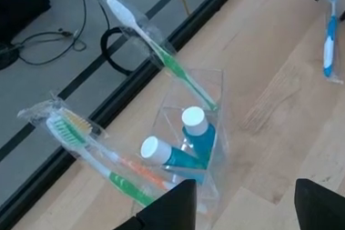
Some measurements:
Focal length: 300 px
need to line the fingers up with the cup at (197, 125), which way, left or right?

Left

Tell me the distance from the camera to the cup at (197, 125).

27.9 centimeters

